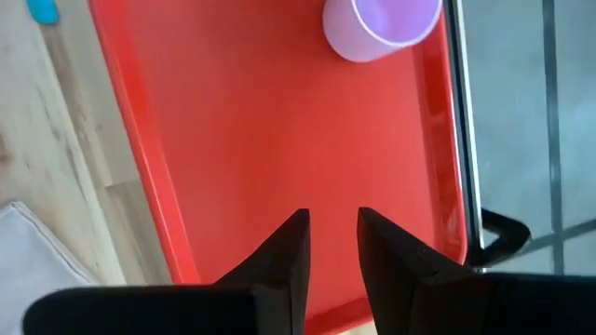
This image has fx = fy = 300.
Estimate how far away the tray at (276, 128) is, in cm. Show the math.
Physical span: about 35.5 cm
Edge pixels: (140, 173), (453, 141)
Span in the image = sqrt((453 - 140)^2 + (173 - 141)^2) = 315 px
Depth = focal length * physical span / span in the image = 300 * 35.5 / 315 = 33.8 cm
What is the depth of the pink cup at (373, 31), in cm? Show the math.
Physical span: about 10.2 cm
Edge pixels: (324, 31), (430, 31)
Span in the image = 430 - 324 = 106 px
Depth = focal length * physical span / span in the image = 300 * 10.2 / 106 = 28.9 cm
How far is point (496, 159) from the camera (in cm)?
152.0
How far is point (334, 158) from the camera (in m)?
0.354
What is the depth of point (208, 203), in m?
0.323
